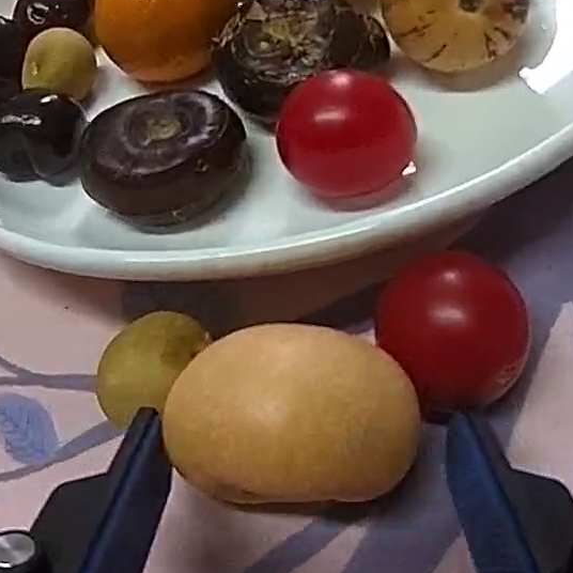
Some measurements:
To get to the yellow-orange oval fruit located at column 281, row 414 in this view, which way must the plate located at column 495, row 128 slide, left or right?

left

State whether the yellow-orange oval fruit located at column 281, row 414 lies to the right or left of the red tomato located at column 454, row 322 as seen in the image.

left

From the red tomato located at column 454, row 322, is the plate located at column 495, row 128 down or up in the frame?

up

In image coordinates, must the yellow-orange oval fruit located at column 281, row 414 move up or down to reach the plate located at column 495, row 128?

up

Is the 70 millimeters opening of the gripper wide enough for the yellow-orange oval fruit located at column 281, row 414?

yes

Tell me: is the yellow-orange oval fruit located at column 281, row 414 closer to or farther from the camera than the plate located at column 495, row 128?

closer

